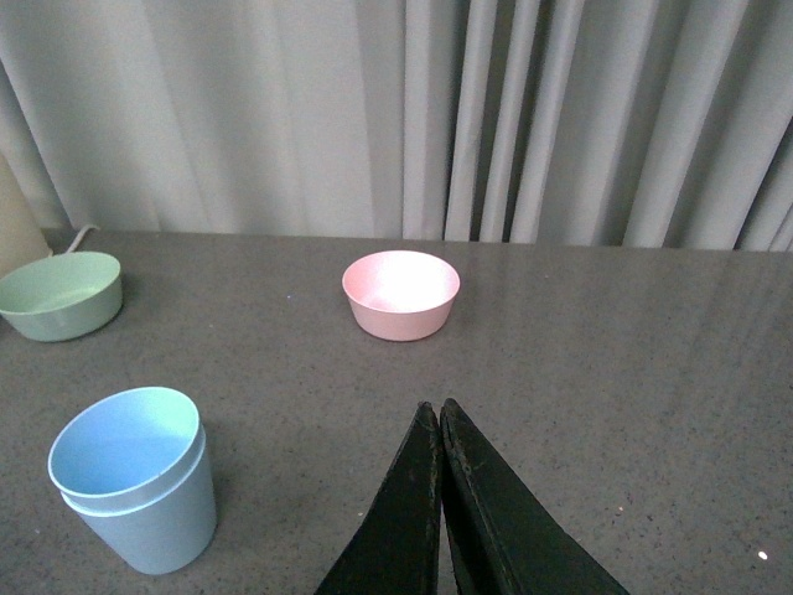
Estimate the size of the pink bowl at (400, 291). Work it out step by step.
Actual size ≈ 11.3 cm
Opposite edges: (347, 295), (455, 295)
Size in pixels = 455 − 347 = 108 px
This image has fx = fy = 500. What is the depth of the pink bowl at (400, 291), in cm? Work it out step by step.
Depth = focal length × actual size ÷ size in pixels = 500 × 11.3 ÷ 108 = 52.3 cm
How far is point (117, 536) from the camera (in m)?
0.264
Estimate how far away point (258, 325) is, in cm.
52.1
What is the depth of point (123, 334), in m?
0.508
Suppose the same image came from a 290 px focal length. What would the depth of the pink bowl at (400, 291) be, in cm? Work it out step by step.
Depth = focal length × actual size ÷ size in pixels = 290 × 11.3 ÷ 108 = 30.3 cm
